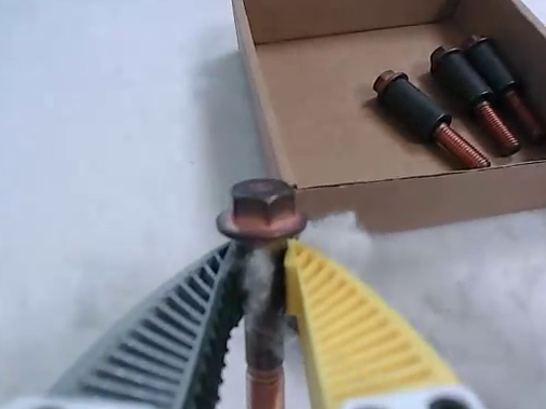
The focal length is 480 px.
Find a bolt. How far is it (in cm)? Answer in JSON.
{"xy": [401, 99], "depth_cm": 26.1}
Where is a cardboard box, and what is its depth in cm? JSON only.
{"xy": [317, 36], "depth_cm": 31.4}
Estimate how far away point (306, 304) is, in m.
0.101
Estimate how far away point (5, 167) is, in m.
0.267
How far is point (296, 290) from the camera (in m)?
0.110
